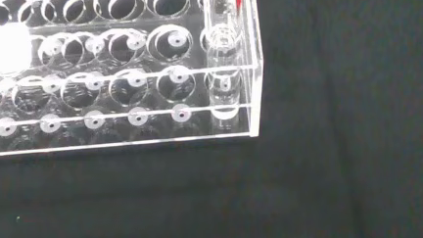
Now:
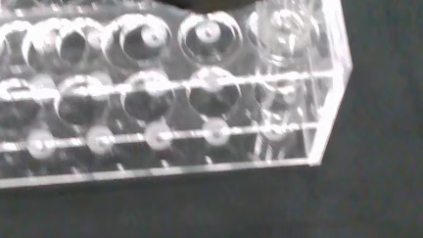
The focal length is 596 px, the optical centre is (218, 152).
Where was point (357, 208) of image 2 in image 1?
[283, 167]
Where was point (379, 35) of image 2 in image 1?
[306, 37]
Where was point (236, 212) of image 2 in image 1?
[195, 171]
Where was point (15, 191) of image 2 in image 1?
[32, 158]
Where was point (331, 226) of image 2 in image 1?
[263, 181]
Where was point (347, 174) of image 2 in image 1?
[276, 143]
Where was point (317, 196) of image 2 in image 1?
[254, 159]
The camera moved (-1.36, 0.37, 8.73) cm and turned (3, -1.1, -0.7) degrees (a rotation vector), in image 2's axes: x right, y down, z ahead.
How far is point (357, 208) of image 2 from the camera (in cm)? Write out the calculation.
In image 1: (283, 167)
Lens distortion: small
With the camera's turn undone = (283, 167) rotated by (-3, 1.1, 0.7) degrees = (294, 199)
Parallax in x = 294 - 357 = -63 px
Pixels from centre = 294 - 218 = 76 px
Depth = (focal length * move right - pixels from centre * move ahead) / parallax = (596 * (-1.36) - 76 * 8.73) / (-63) = (-810.56 - 663.48) / (-63) = -1474.04 / (-63) = 23.4 cm
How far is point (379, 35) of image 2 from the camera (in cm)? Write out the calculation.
In image 1: (306, 37)
Lens distortion: small
With the camera's turn undone = (306, 37) rotated by (-3, 1.1, 0.7) degrees = (318, 70)
Parallax in x = 318 - 379 = -61 px
Pixels from centre = 318 - 218 = 100 px
Depth = (focal length * move right - pixels from centre * move ahead) / parallax = (596 * (-1.36) - 100 * 8.73) / (-61) = (-810.56 - 873) / (-61) = -1683.56 / (-61) = 27.6 cm
